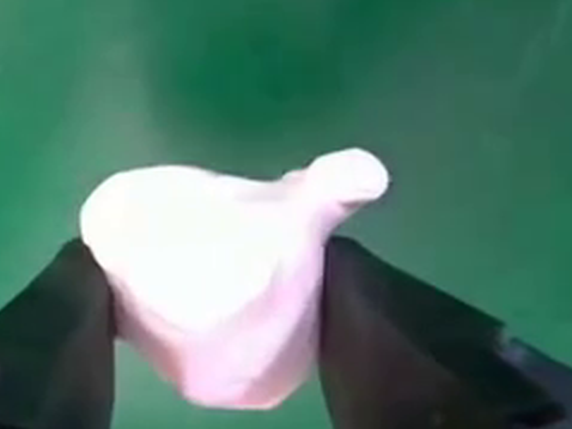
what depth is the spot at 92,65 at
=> Estimated at 4.5 inches.
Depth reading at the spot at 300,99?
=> 4.7 inches or so.
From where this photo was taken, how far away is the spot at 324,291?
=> Roughly 4.0 inches from the viewpoint.
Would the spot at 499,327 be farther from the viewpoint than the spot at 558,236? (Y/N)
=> N.
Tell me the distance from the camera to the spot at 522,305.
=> It's about 5.9 inches away.
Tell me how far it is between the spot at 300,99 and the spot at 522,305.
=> About 2.4 inches apart.
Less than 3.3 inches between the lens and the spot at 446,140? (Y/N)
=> N.
